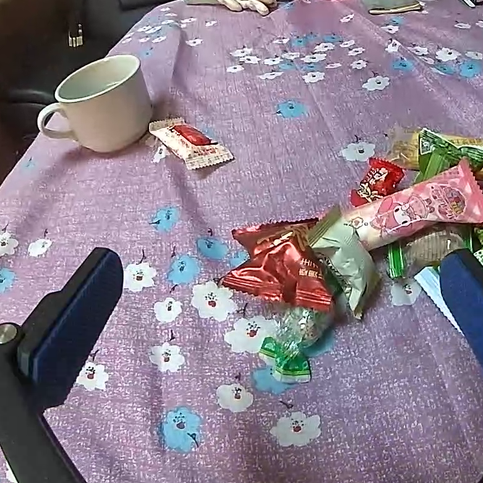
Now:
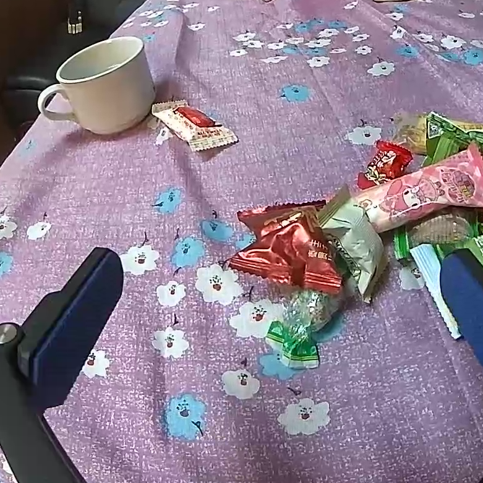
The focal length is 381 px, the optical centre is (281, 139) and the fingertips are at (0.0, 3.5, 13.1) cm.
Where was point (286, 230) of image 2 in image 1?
[277, 249]
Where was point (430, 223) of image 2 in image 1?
[424, 240]
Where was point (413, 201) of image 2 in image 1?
[403, 218]
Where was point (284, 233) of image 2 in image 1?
[275, 252]
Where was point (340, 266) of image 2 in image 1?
[331, 283]
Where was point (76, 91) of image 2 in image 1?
[74, 110]
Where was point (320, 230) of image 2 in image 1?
[310, 249]
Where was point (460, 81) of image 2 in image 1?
[455, 94]
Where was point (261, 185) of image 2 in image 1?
[256, 202]
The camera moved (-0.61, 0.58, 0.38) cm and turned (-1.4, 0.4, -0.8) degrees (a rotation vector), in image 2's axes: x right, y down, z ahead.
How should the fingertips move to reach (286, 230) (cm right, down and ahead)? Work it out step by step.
Match in image 1: (277, 249)
Lens distortion: small
With the camera's turn undone = (277, 249) rotated by (1.4, -0.4, 0.8) degrees = (273, 239)
Disparity in x = 273 - 286 = -13 px
Pixels from centre = 273 - 281 = -8 px
Depth = (focal length * move right - pixels from centre * move ahead) / disparity = (381 * (-0.61) - (-8) * 0.38) / (-13) = (-232.41 - (-3.04)) / (-13) = -229.37 / (-13) = 17.6 cm
Right of the camera = (x - centre x) * depth / focal length = (286 - 281) * 17.6 / 381 = 0.2 cm
Down from the camera = (y - centre y) * depth / focal length = (230 - 139) * 17.6 / 381 = 4.2 cm
Offset = (right, down, depth) - fingertips = (0.2, 4.2, 17.6) - (0.0, 3.5, 13.1) = (0.2, 0.7, 4.5) cm
Between the fingers? no
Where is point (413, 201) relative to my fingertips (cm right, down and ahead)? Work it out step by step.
Match in image 1: (403, 218)
Lens distortion: small
With the camera's turn undone = (403, 218) rotated by (1.4, -0.4, 0.8) degrees = (398, 210)
Disparity in x = 398 - 413 = -15 px
Pixels from centre = 398 - 281 = 117 px
Depth = (focal length * move right - pixels from centre * move ahead) / disparity = (381 * (-0.61) - 117 * 0.38) / (-15) = (-232.41 - 44.46) / (-15) = -276.87 / (-15) = 18.5 cm
Right of the camera ≈ 6.7 cm
Down from the camera ≈ 3.1 cm
Offset = (right, down, depth) - fingertips = (6.7, 3.1, 18.5) - (0.0, 3.5, 13.1) = (6.7, -0.4, 5.4) cm
Between the fingers? no
